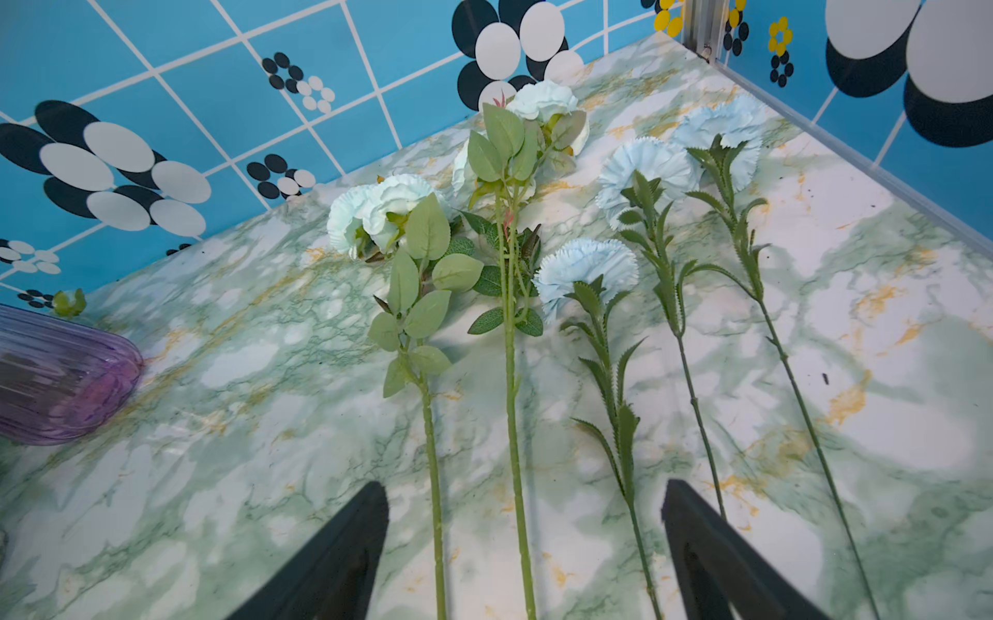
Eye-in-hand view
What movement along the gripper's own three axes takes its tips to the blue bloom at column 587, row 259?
4.4 centimeters right, 1.3 centimeters up, 14.5 centimeters forward
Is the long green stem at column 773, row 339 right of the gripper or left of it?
Right
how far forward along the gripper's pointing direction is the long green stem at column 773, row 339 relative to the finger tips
About 12.3 centimeters
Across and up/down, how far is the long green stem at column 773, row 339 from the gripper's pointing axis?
15.9 centimeters right, 2.8 centimeters down
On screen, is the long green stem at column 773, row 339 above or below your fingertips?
Above
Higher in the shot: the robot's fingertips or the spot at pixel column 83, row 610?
The robot's fingertips
